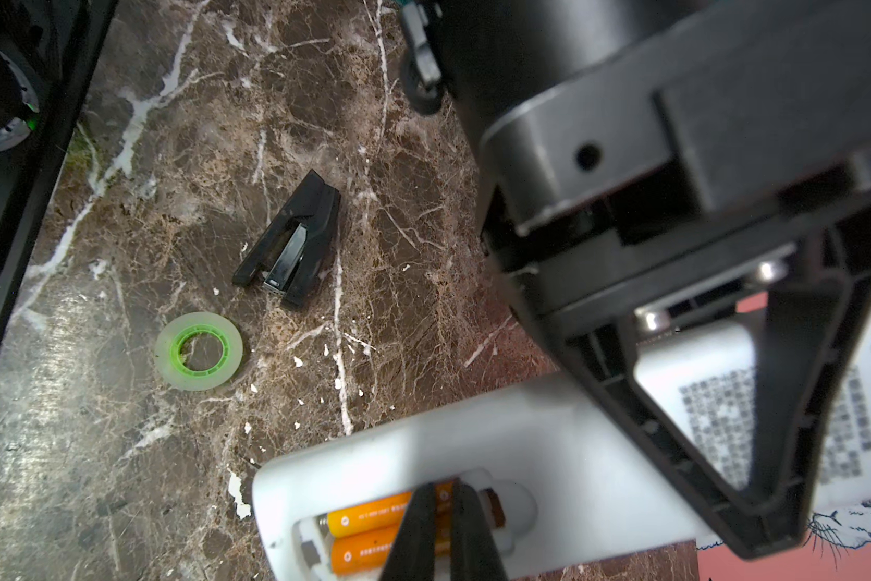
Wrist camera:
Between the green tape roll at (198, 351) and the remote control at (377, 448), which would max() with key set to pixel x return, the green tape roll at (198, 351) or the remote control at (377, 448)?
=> the remote control
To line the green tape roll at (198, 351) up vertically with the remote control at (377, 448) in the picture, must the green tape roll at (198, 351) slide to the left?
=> no
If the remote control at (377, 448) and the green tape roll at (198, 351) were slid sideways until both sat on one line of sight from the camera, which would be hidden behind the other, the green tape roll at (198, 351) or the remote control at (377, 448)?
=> the green tape roll
